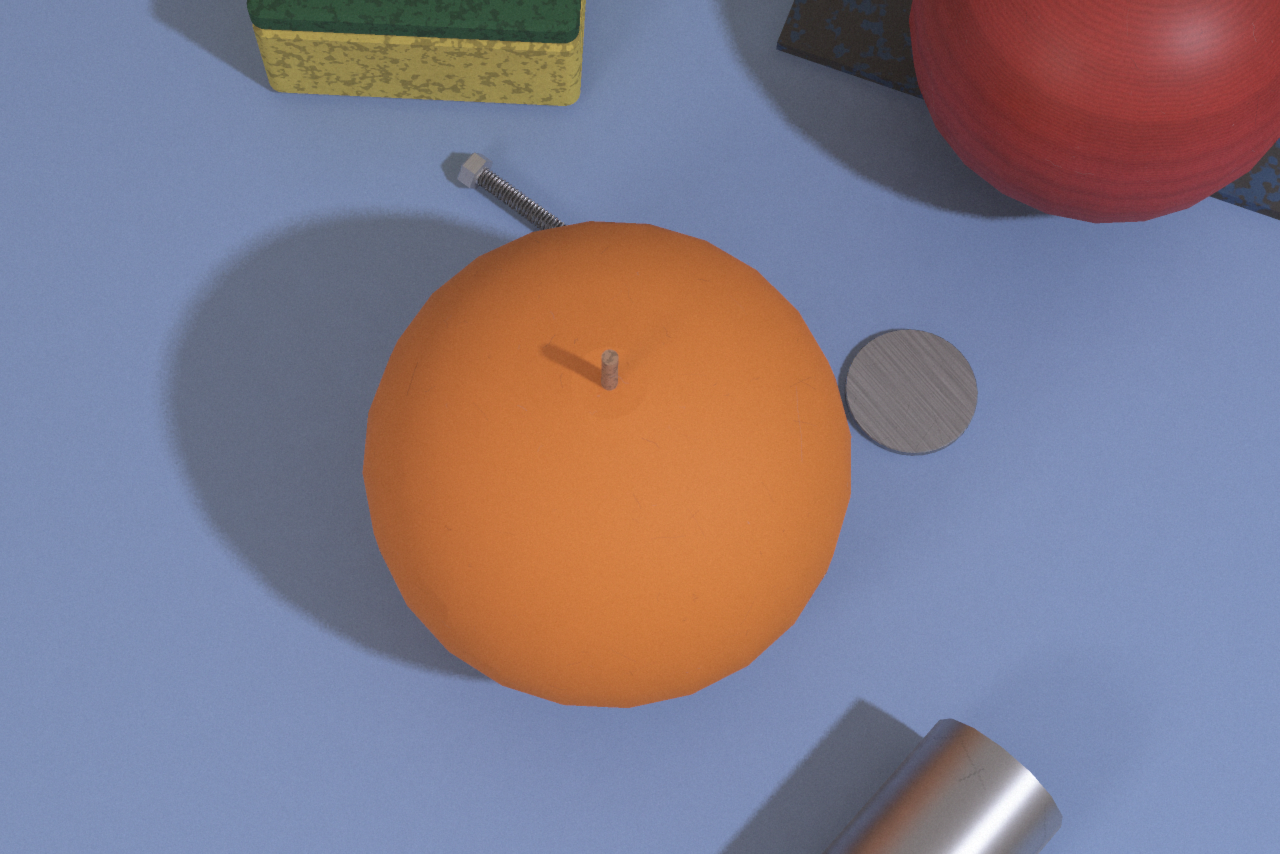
In this picture, how far from the camera is the coin @ (x=911, y=392)? Roughly is fine.
The coin @ (x=911, y=392) sits about 39 cm away.

What's the as-the-crow-flies distance from the coin @ (x=911, y=392) to the bolt @ (x=505, y=192)? Roughly is fine.
About 9 cm apart.

Camera-to-bolt @ (x=505, y=192) range? Roughly is fine.
Estimated at 40 cm.

What distance separates the spot at pixel (x=904, y=41) from the camera? Roughly is fine.
It's roughly 42 cm from the lens.

Estimate the distance that separates the spot at pixel (x=904, y=41) and the spot at pixel (x=276, y=21). Roughly is fine.
approx 12 cm

20 cm — is the spot at pixel (x=744, y=41) closer than that to the camera?
no

the spot at pixel (x=1180, y=207) further than 28 cm from cam
yes

